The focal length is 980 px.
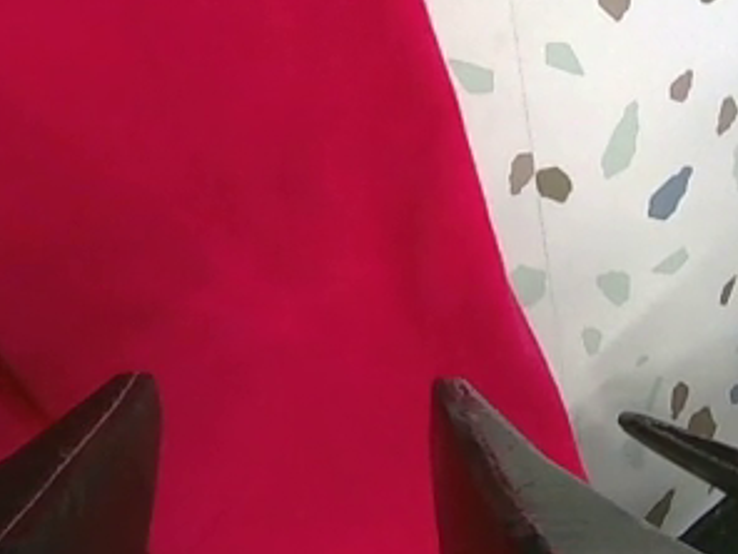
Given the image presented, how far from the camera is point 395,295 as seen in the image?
21.5 cm

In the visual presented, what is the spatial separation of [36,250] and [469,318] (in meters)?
0.103

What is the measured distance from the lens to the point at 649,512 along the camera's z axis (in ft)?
1.031

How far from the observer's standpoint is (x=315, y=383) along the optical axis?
0.209m

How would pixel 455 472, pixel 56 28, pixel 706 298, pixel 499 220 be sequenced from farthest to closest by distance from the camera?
1. pixel 706 298
2. pixel 499 220
3. pixel 56 28
4. pixel 455 472

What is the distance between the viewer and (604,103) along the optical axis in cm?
24.6

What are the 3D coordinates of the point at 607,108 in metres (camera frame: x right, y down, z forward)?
(0.061, -0.043, 0.247)

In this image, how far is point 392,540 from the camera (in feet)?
0.777

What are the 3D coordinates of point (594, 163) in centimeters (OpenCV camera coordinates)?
(5.8, -2.9, 25.0)

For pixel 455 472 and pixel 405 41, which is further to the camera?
pixel 405 41

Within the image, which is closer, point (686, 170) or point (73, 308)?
point (73, 308)

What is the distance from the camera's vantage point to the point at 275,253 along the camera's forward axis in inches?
7.64

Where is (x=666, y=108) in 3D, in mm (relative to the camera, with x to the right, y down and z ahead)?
(80, -46, 261)

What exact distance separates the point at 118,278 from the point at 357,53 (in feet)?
0.211

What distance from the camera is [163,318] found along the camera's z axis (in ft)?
0.601

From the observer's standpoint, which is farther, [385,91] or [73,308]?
[385,91]

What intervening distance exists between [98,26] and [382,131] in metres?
0.064

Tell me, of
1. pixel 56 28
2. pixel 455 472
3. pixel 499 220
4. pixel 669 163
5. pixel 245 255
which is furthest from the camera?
pixel 669 163

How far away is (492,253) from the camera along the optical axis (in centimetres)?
22.4

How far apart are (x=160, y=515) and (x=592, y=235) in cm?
13.2

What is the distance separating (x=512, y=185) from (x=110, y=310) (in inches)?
4.11

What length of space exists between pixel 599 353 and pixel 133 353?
14.3cm

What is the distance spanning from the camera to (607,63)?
9.55 inches
